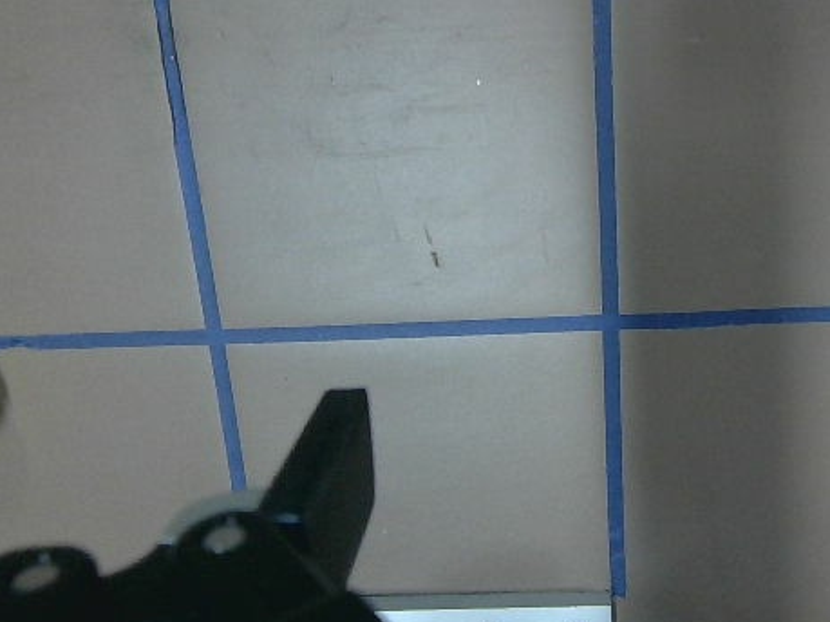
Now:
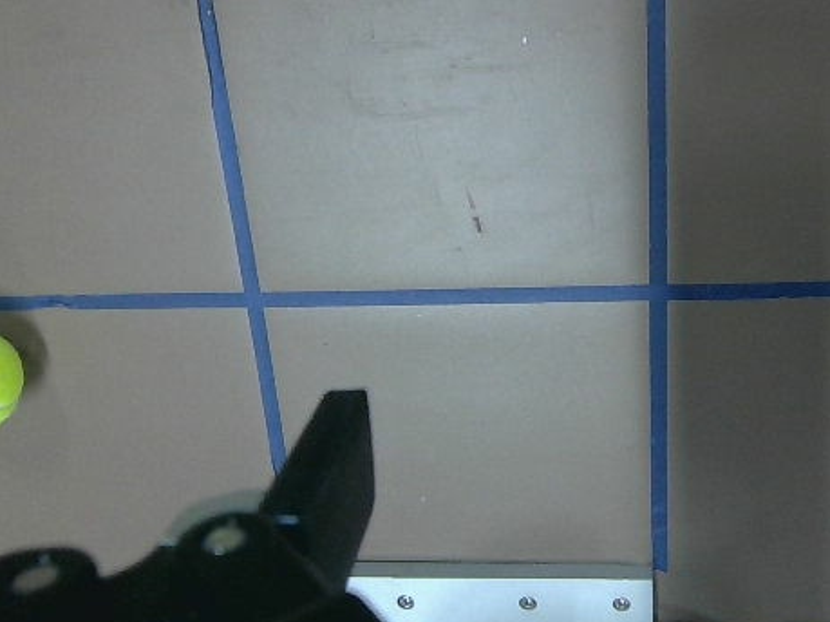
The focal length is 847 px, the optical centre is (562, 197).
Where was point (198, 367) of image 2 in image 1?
[159, 405]
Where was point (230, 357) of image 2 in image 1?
[192, 394]
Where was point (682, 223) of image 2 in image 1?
[632, 255]
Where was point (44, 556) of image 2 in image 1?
on the gripper
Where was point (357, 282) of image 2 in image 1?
[317, 318]
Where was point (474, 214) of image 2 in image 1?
[432, 249]
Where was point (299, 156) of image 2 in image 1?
[260, 195]
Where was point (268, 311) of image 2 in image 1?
[229, 348]
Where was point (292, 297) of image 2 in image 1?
[253, 333]
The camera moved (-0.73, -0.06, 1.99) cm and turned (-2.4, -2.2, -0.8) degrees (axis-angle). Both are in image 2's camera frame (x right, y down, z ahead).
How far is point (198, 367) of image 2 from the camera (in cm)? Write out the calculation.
Same point in image 1: (159, 405)
Lens distortion: small
With the camera's turn undone = (159, 405) rotated by (2.4, 2.2, 0.8) degrees = (199, 359)
Disparity in y = 359 - 367 = -8 px, too small to triangulate
Estimated depth ≈ 51.8 cm
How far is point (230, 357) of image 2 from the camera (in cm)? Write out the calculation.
Same point in image 1: (192, 394)
Lens distortion: small
With the camera's turn undone = (192, 394) rotated by (2.4, 2.2, 0.8) degrees = (231, 349)
Disparity in y = 349 - 357 = -8 px, too small to triangulate
Estimated depth ≈ 51.5 cm
